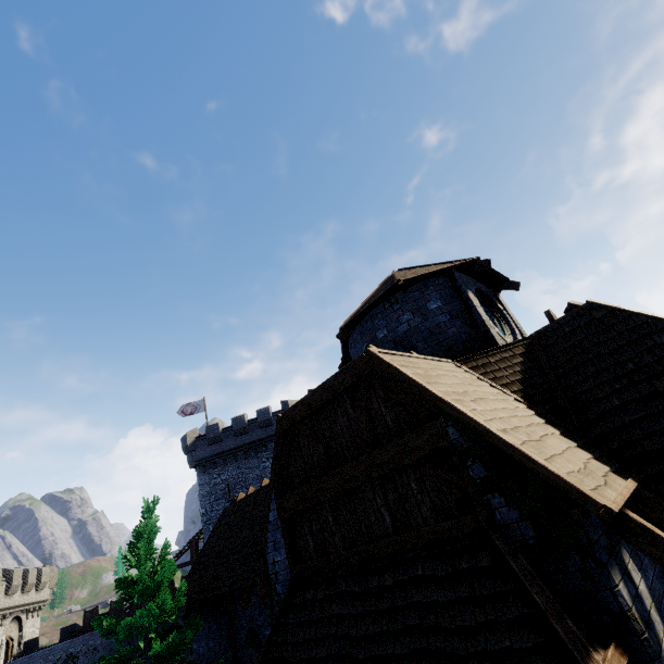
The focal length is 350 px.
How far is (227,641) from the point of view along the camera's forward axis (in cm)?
1307

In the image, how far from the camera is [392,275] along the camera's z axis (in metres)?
12.6

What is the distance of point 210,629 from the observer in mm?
14396

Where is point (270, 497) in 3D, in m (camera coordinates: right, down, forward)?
(-1.35, 3.63, 7.70)

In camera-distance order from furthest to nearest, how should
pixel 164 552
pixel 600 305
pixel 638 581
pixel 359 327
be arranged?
1. pixel 164 552
2. pixel 359 327
3. pixel 600 305
4. pixel 638 581

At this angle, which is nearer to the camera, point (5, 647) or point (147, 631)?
point (147, 631)

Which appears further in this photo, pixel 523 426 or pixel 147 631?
pixel 147 631

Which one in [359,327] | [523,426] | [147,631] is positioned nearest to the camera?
[523,426]

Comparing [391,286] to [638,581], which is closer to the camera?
[638,581]

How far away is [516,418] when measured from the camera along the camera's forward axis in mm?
5714

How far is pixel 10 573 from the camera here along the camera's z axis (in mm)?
30995

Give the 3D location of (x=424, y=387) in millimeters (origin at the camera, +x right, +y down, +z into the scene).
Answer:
(1412, 844, 5297)

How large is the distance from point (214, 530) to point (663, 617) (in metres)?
17.5

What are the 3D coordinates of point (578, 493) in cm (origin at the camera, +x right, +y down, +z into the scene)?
(268, 176, 378)

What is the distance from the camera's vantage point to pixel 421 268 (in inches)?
458

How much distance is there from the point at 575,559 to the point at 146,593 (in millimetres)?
14123

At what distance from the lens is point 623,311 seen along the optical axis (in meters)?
6.96

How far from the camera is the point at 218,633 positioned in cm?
1356

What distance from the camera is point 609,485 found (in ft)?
14.5

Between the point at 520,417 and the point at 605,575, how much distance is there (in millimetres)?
2580

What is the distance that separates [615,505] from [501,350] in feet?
16.5

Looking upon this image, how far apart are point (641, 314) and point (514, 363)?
2.45 meters

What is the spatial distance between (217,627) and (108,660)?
3.60 meters
